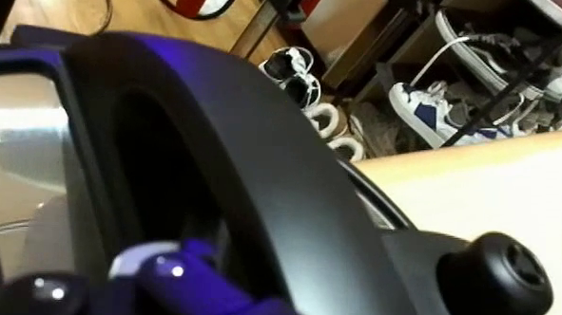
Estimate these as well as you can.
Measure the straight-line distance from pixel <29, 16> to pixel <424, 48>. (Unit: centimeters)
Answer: ~89.7 centimetres
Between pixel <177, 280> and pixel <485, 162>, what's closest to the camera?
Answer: pixel <177, 280>
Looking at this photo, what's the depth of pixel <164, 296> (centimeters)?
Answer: ~11.1 centimetres
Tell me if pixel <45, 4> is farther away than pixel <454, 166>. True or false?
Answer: true
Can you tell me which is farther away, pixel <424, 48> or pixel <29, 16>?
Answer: pixel <424, 48>
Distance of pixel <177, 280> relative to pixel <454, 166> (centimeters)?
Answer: ~31.1 centimetres
